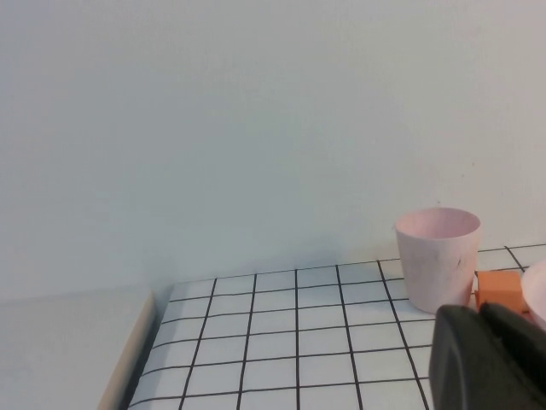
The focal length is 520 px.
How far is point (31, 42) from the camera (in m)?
0.547
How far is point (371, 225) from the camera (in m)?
0.623
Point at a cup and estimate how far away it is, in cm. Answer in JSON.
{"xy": [448, 272], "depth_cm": 48.7}
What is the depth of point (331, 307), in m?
0.555
